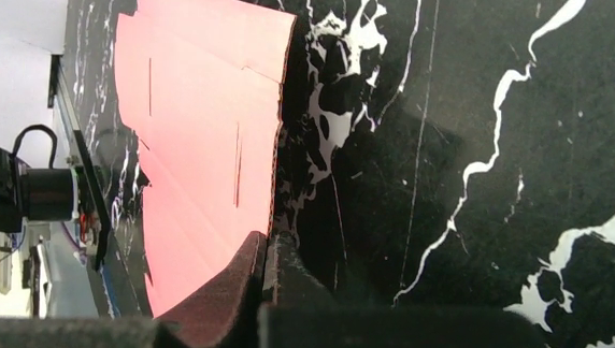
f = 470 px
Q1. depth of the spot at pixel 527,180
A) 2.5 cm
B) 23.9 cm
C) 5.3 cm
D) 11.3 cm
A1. D

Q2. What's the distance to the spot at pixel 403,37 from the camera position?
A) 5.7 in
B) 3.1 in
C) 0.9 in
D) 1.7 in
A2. A

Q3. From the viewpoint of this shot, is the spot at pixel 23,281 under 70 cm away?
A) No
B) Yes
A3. A

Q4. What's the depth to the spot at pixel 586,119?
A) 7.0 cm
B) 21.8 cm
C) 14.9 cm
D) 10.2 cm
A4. D

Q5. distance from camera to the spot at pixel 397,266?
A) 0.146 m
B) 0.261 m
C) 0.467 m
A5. A

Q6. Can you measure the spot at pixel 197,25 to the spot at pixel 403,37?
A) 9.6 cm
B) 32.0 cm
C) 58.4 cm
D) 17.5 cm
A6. A

